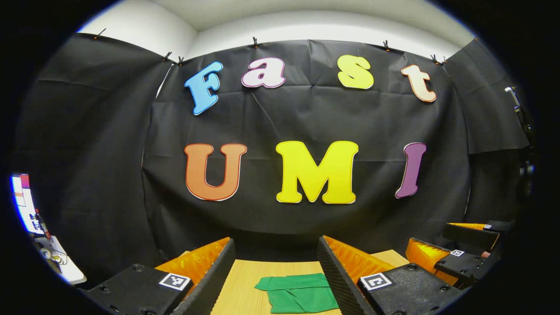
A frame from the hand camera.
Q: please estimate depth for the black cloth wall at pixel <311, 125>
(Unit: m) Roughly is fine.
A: About 0.58 meters from the camera.
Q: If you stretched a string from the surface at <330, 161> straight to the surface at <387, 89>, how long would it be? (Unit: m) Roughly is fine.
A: About 0.49 meters, straight-line.
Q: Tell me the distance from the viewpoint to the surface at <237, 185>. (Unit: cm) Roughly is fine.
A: Roughly 60 centimeters from the viewpoint.
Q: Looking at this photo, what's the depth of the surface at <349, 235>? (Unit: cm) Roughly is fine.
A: Approximately 59 centimeters.
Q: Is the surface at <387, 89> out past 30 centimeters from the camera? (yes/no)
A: yes
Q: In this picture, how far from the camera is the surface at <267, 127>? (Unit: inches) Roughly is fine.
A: Approximately 24 inches.
